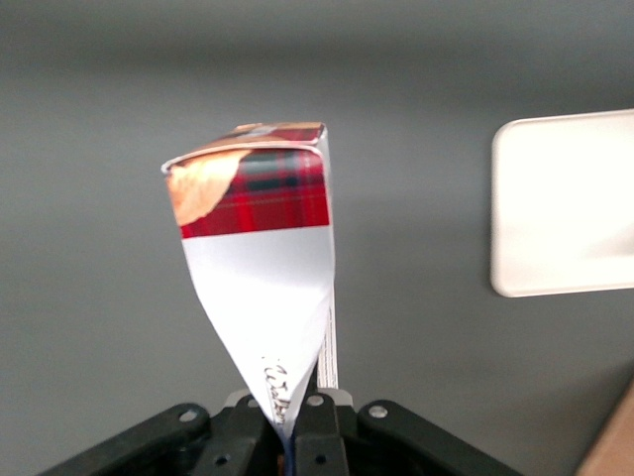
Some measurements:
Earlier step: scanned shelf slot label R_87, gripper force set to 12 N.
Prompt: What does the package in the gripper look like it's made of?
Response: It looks like thin cardboard or stiff paper with a printed design.

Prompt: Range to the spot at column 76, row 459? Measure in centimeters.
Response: 9.2 cm

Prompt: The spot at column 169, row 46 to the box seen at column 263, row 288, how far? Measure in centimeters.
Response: 54.0 cm

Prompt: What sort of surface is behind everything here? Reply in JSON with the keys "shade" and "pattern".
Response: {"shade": "grey", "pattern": "plain"}

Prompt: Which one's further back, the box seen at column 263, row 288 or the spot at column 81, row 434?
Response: The spot at column 81, row 434

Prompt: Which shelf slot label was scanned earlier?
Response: R_87

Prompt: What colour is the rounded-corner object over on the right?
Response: It is a pale cream or off-white colour.

